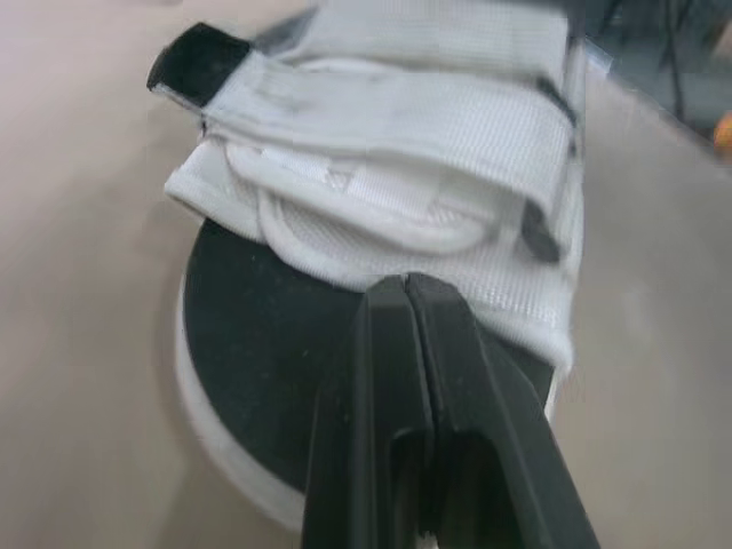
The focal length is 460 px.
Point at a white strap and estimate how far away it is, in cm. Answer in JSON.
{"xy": [515, 40], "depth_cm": 11.6}
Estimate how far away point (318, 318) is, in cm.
9.9
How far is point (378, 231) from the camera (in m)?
0.101
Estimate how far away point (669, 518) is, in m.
0.087
